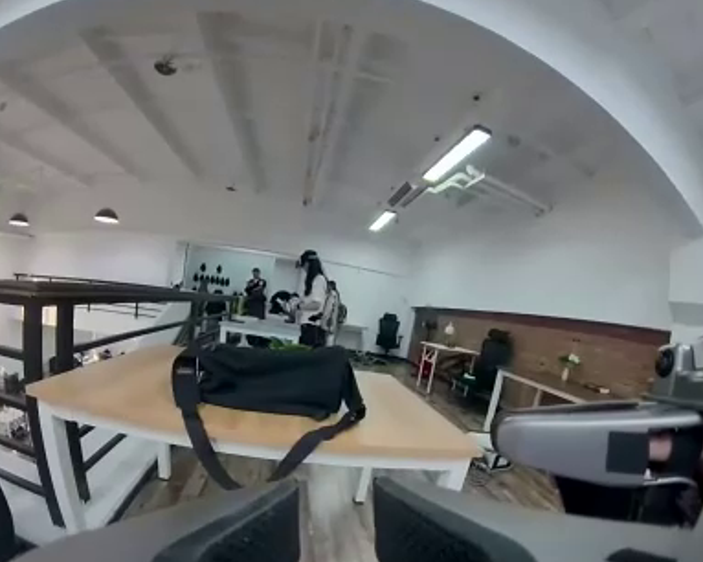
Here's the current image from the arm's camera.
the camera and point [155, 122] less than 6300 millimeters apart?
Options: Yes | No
Yes
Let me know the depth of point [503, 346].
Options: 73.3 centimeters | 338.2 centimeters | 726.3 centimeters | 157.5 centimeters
338.2 centimeters
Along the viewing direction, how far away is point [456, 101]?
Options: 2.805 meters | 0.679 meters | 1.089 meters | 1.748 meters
2.805 meters
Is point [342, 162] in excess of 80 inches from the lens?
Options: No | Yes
Yes
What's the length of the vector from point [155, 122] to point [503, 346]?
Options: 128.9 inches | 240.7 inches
240.7 inches
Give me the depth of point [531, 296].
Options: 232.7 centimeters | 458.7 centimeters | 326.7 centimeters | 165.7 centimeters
326.7 centimeters
